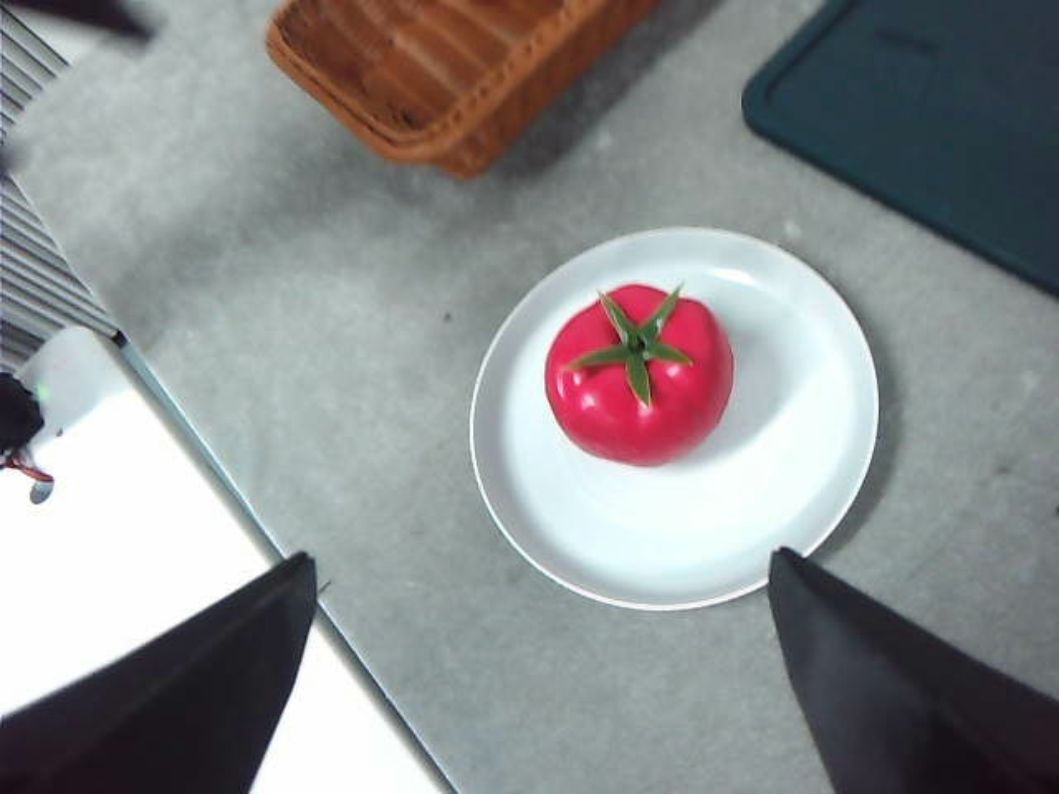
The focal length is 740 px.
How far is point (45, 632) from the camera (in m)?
0.430
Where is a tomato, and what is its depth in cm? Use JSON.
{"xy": [641, 379], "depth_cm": 29.9}
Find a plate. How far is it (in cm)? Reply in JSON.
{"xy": [795, 480], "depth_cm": 32.5}
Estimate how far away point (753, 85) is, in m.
0.403
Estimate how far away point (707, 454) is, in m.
0.343
